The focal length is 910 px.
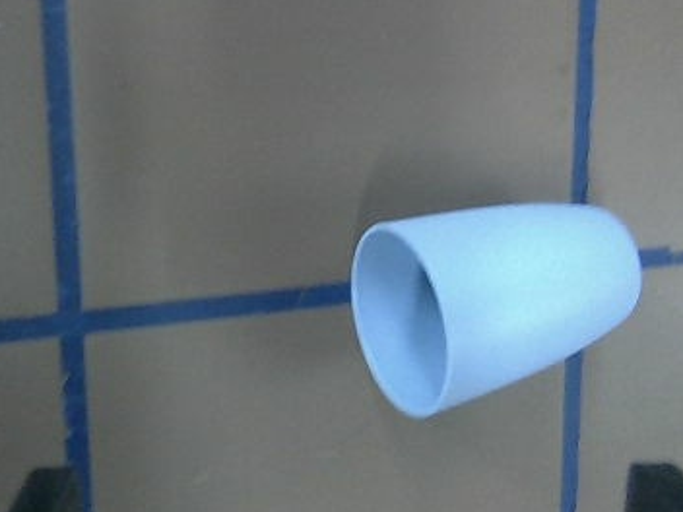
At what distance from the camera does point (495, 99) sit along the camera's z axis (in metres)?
0.418

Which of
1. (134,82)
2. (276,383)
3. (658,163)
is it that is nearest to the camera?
(134,82)

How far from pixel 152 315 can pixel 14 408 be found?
6.6 centimetres

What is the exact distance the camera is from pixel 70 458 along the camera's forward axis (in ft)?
1.212

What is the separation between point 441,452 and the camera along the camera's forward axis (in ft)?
1.424

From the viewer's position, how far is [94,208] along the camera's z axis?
14.13 inches

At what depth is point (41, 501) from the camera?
0.128 m

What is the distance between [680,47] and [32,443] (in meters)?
0.350

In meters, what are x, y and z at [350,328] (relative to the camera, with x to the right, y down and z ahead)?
(0.004, 0.033, 0.408)

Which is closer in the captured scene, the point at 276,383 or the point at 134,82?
the point at 134,82

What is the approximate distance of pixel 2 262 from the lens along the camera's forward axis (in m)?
0.349

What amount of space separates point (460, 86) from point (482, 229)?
0.076 m

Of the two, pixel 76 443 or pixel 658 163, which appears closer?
pixel 76 443

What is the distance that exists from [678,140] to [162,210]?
257mm

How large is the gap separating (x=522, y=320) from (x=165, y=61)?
0.575ft

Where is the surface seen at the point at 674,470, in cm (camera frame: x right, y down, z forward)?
(5.0, 3.3, 14.1)

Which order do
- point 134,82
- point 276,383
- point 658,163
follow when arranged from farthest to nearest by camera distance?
1. point 658,163
2. point 276,383
3. point 134,82

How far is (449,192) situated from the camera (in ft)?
1.365

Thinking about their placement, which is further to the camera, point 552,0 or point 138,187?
point 552,0

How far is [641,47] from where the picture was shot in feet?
1.448

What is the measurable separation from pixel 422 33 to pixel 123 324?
17.9 centimetres

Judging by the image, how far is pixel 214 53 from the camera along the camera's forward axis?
36.8 centimetres

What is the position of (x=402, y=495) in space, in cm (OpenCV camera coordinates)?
(2.9, 11.3, 43.0)
